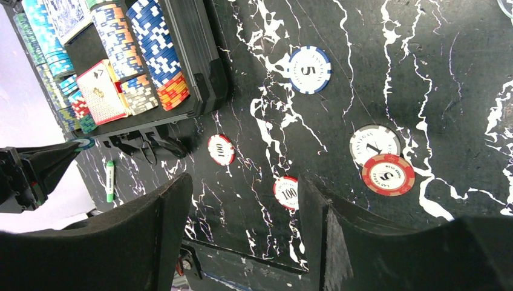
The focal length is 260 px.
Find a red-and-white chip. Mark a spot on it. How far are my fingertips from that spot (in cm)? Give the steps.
Where the fingertips would meet: pixel (243, 179), depth ≈ 14.9 cm
Red-and-white chip: pixel (221, 150), depth ≈ 32.0 cm
Ahead = object depth - fingertip depth = 32.0 - 14.9 = 17.1 cm
Right of the fingertips ≈ -3.5 cm
Down from the fingertips ≈ -1.5 cm
Straight-line distance = √(ahead² + right² + down²) = √(17.1² + (-3.5)² + (-1.5)²) = 17.5 cm
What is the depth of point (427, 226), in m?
0.218
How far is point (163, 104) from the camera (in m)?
0.253
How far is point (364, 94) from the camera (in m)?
0.208
